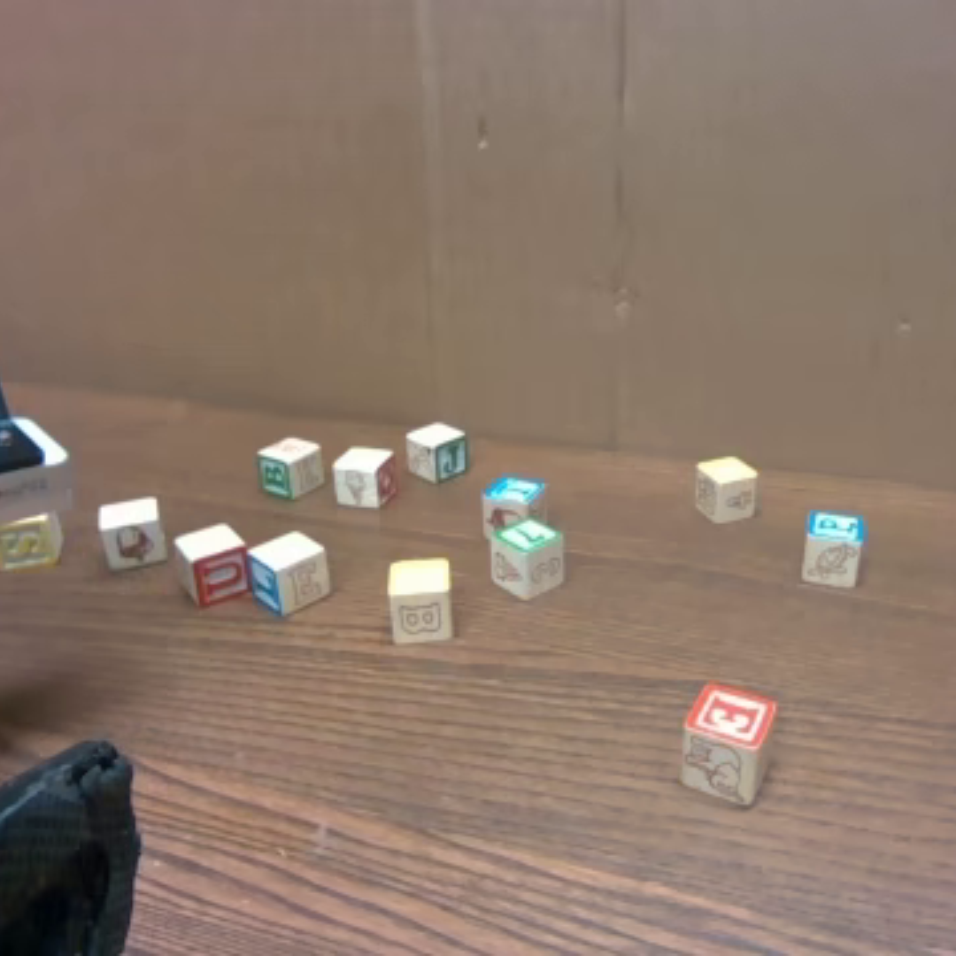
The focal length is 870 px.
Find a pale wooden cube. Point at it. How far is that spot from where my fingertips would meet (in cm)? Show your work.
Where the fingertips would meet: pixel (582, 790), depth ~ 9.5 cm
Pale wooden cube: pixel (418, 588), depth ~ 42.5 cm
Forward = object depth - fingertip depth = 42.5 - 9.5 = 33.0 cm
Right of the fingertips ~ -8.2 cm
Down from the fingertips ~ 2.1 cm
Straight-line distance = sqrt(forward**2 + right**2 + down**2) = sqrt(33.0**2 + (-8.2)**2 + 2.1**2) = 34.1 cm
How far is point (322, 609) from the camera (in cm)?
46.0
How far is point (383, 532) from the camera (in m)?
0.539
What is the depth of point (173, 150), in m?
0.684
